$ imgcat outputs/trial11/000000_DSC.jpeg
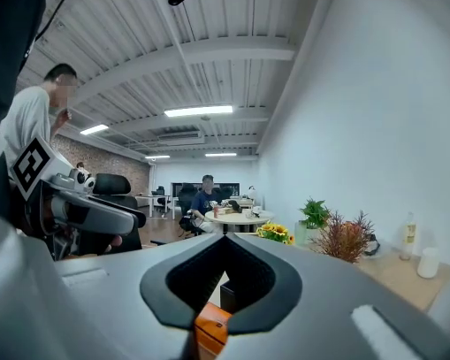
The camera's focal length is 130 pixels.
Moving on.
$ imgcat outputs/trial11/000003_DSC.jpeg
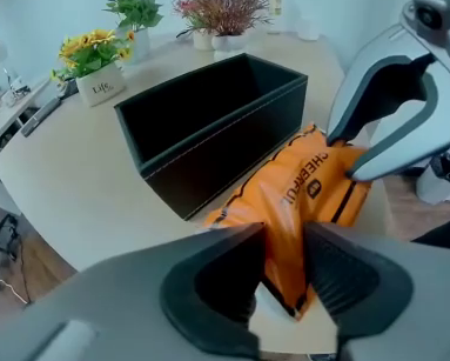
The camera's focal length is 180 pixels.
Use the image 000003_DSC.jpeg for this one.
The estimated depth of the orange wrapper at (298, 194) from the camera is 0.1 meters.
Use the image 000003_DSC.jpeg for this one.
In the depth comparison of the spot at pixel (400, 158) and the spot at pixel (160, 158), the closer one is the spot at pixel (400, 158).
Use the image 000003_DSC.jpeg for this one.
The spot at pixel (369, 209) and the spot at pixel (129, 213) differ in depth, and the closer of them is the spot at pixel (369, 209).
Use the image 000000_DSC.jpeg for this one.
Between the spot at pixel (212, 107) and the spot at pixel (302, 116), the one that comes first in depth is the spot at pixel (302, 116).
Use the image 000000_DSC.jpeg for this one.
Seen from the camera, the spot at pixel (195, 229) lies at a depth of 2.3 meters.
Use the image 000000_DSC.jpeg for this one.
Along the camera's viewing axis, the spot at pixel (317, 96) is 1.1 meters out.
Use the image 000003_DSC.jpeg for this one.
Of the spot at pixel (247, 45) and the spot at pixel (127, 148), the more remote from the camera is the spot at pixel (247, 45).
